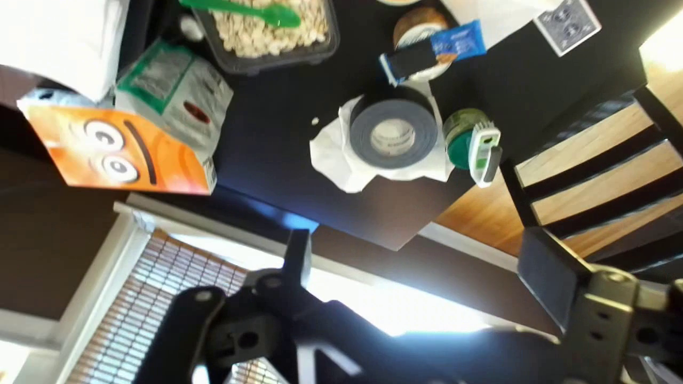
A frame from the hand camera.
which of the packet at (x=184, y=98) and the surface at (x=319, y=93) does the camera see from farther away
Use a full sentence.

Of the packet at (x=184, y=98) and the surface at (x=319, y=93), the one farther from the camera is the surface at (x=319, y=93).

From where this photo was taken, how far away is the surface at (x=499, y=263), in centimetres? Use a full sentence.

The range from the camera to the surface at (x=499, y=263) is 208.1 cm.

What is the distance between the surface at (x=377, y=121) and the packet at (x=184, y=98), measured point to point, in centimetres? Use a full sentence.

From the surface at (x=377, y=121) to the packet at (x=184, y=98) it is 30.3 cm.

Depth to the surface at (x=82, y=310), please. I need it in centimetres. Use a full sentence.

The distance between the lens and the surface at (x=82, y=310) is 106.0 cm.

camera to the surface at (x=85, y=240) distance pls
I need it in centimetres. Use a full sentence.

Measured from the camera, the surface at (x=85, y=240) is 116.9 cm away.

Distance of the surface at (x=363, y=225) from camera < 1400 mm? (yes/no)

Yes

